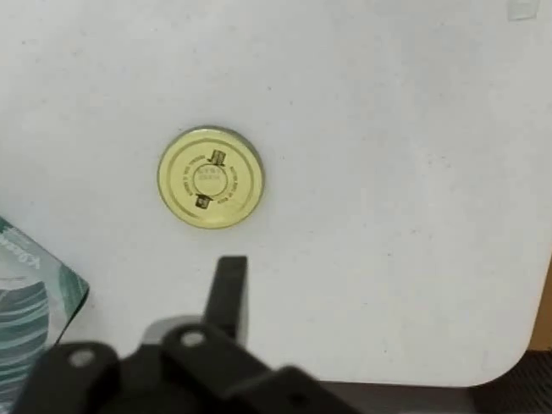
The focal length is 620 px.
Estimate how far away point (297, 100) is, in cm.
37.6
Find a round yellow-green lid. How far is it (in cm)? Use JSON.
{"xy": [210, 179], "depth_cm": 38.6}
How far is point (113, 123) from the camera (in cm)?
38.0
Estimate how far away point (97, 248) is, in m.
0.41
